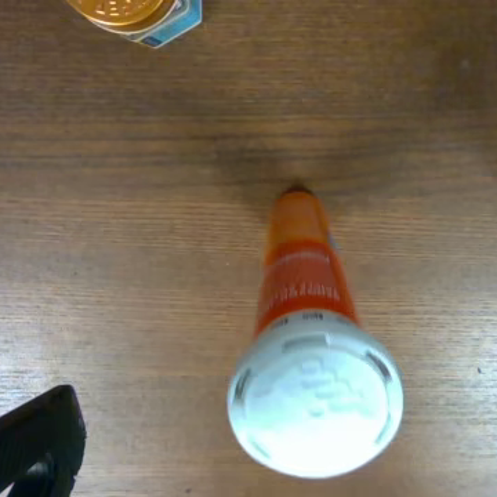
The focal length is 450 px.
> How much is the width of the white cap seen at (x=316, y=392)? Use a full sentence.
The width across the white cap seen at (x=316, y=392) works out to 3.3 cm.
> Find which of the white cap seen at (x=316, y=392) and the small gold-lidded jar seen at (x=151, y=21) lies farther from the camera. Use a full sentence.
Between the white cap seen at (x=316, y=392) and the small gold-lidded jar seen at (x=151, y=21), the greater distance from the camera belongs to the small gold-lidded jar.
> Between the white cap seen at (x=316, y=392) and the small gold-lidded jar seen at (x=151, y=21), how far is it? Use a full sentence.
A string stretched from the small gold-lidded jar seen at (x=151, y=21) to the white cap seen at (x=316, y=392) would measure 13.0 cm.
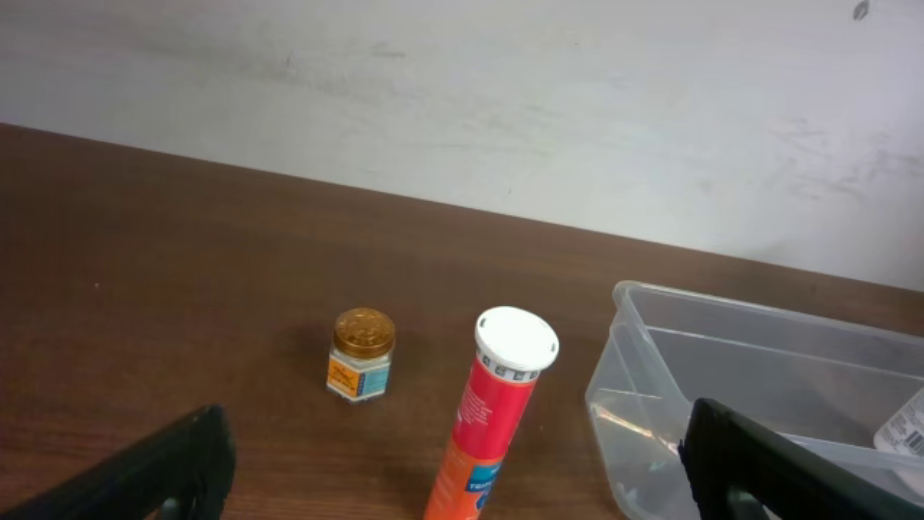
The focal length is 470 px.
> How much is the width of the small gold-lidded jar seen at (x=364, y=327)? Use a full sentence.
The width across the small gold-lidded jar seen at (x=364, y=327) works out to 3.8 cm.
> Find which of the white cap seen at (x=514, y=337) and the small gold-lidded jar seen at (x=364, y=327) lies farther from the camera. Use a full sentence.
Between the white cap seen at (x=514, y=337) and the small gold-lidded jar seen at (x=364, y=327), the greater distance from the camera belongs to the small gold-lidded jar.
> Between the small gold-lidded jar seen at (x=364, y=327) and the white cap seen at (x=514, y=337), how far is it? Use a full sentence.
A string stretched from the white cap seen at (x=514, y=337) to the small gold-lidded jar seen at (x=364, y=327) would measure 14.5 cm.
